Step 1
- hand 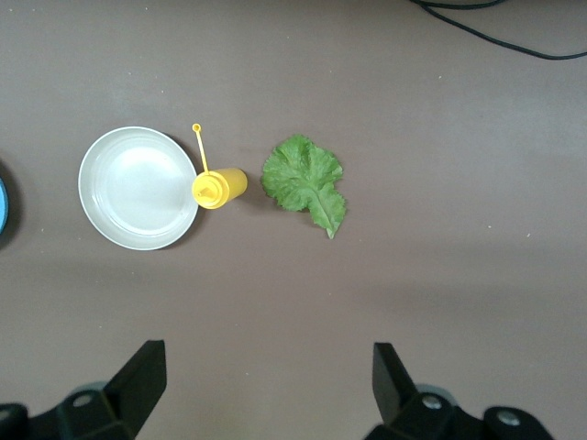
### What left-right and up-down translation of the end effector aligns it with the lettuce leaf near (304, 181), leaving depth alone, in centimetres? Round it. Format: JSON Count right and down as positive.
{"right_cm": 3, "down_cm": -8}

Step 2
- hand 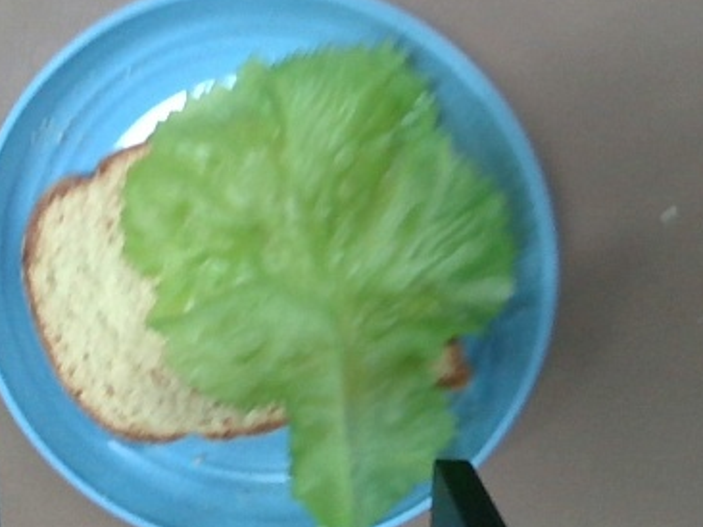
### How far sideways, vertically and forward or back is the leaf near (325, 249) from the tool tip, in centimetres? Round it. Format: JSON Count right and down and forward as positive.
{"right_cm": 3, "down_cm": -4, "forward_cm": 8}

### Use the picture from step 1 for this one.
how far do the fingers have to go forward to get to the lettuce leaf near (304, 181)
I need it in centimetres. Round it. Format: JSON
{"answer_cm": 41}

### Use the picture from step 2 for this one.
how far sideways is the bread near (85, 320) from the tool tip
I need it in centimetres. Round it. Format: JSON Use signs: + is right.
{"right_cm": -5}

